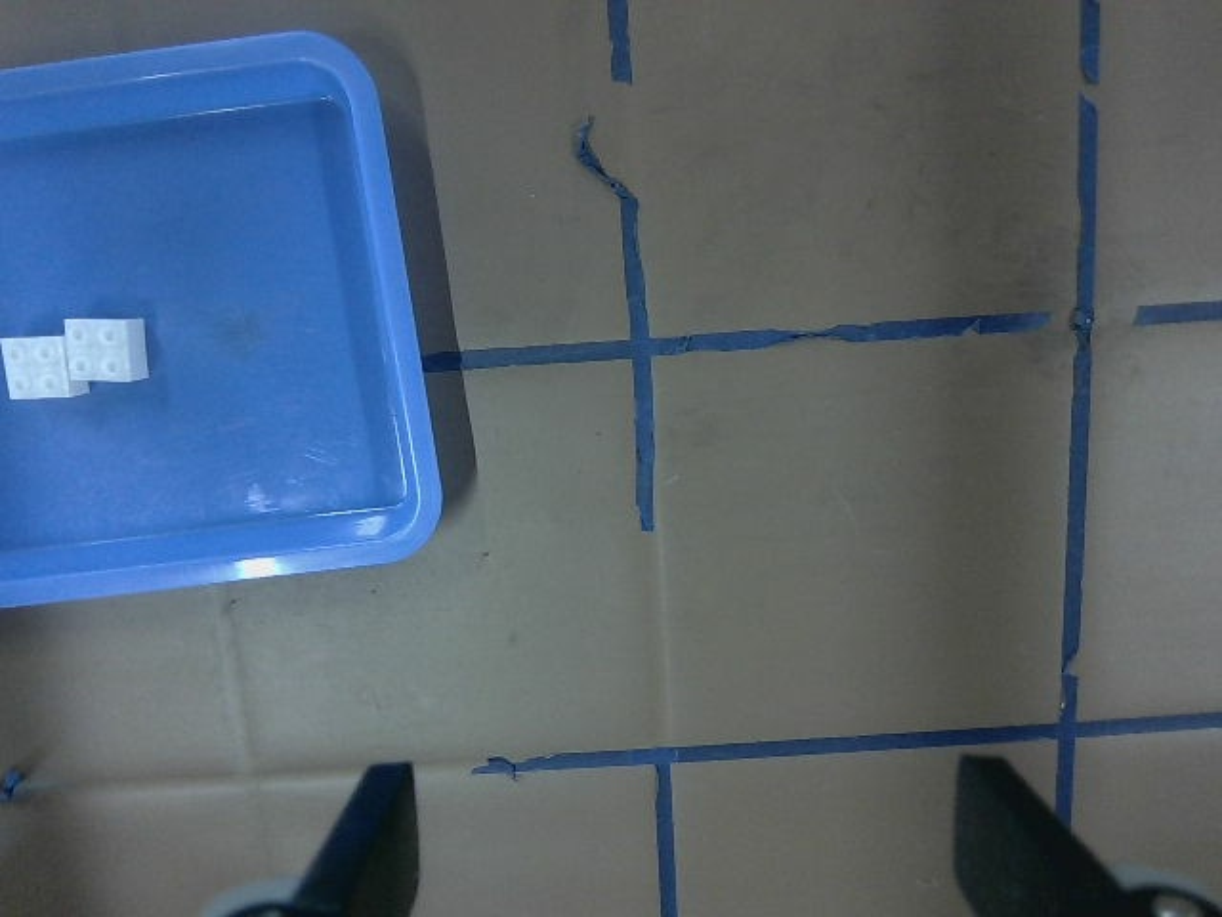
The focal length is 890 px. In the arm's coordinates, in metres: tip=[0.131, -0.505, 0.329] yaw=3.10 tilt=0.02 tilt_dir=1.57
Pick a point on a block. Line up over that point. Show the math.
Block: at (104, 344)
Going straight down, the gripper lands at: (637, 485)
Gap right in the picture ≈ -0.273 m
Gap up in the picture ≈ 0.084 m
Picture right, in the arm's axes = (cos(yaw), sin(yaw)) = (cos(3.10), sin(3.10)) = (-0.999, 0.042)
Picture up, in the arm's axes = (-sin(yaw), cos(yaw)) = (-0.042, -0.999)
Move = gap right × picture right + gap up × picture up = -0.273 × (-0.999, 0.042) + 0.084 × (-0.042, -0.999) = (0.269, -0.095) m
New position = tip + move = (0.131, -0.505) + (0.269, -0.095) = (0.400, -0.600) m
Length of the move = √(0.269² + (-0.095)²) = 0.285 m
Lined up already (within 0.02 m)? 0.285 ≥ 0.02, so no
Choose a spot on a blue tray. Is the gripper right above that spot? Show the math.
Blue tray: at (197, 190)
Going straight down, the gripper lands at: (637, 485)
Gap right in the picture ≈ -0.225 m
Gap up in the picture ≈ 0.162 m
Picture right, in the arm's axes = (cos(yaw), sin(yaw)) = (cos(3.10), sin(3.10)) = (-0.999, 0.042)
Picture up, in the arm's axes = (-sin(yaw), cos(yaw)) = (-0.042, -0.999)
Move = gap right × picture right + gap up × picture up = -0.225 × (-0.999, 0.042) + 0.162 × (-0.042, -0.999) = (0.218, -0.171) m
New position = tip + move = (0.131, -0.505) + (0.218, -0.171) = (0.349, -0.676) m
Length of the move = √(0.218² + (-0.171)²) = 0.277 m
Lined up (within 0.02 m)? 0.277 ≥ 0.02, so no
